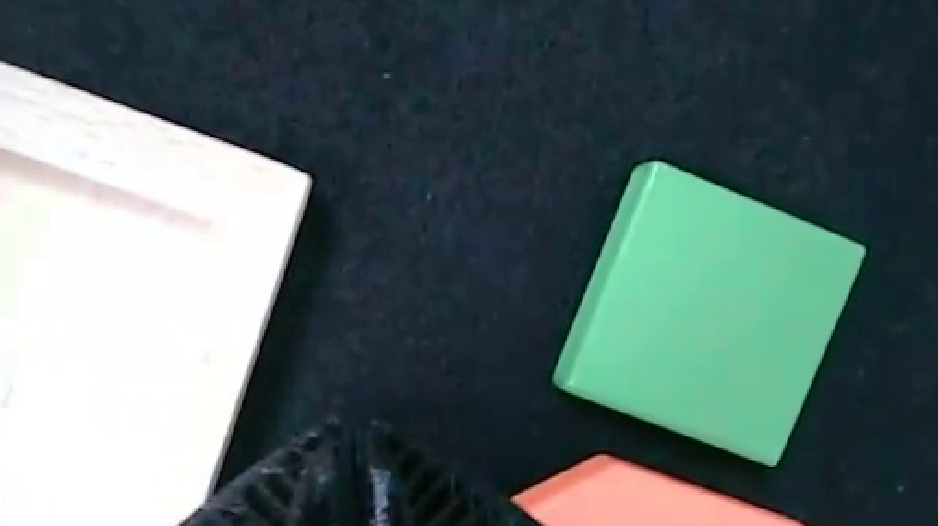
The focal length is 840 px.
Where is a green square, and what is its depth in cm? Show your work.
Location: (715, 298)
Endpoints: (663, 427), (753, 201)
Span in pixels = sqrt((753 - 663)**2 + (427 - 201)**2) = 243 px
Actual span ~ 3.5 cm
Depth = focal length * actual span / span in pixels = 840 * 3.5 / 243 = 12.1 cm
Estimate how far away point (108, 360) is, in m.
0.123
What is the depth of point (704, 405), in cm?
12.5
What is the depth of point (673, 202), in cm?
12.1
